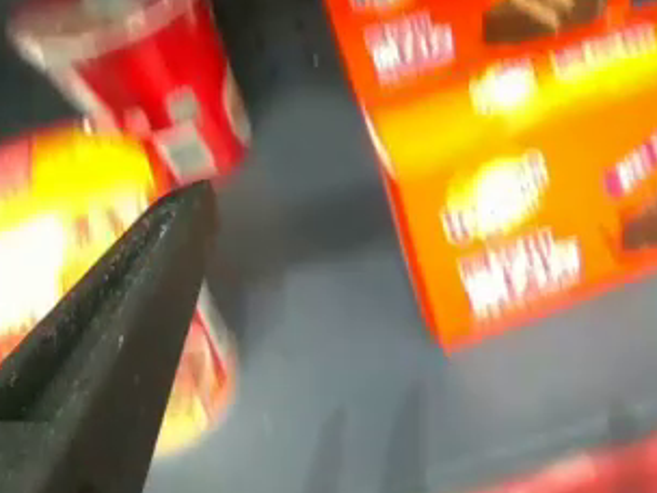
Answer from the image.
the red strip near (610,487) depth value ... 24.7cm
the spot at (208,357) depth from viewpoint ... 28.6cm
distance to the spot at (178,70) minus distance to the spot at (204,487) ... 7.3cm
the spot at (454,143) camera depth ... 22.5cm
lens-to-spot at (433,102) distance ... 23.7cm
the spot at (178,70) → the spot at (433,102) length ... 16.4cm
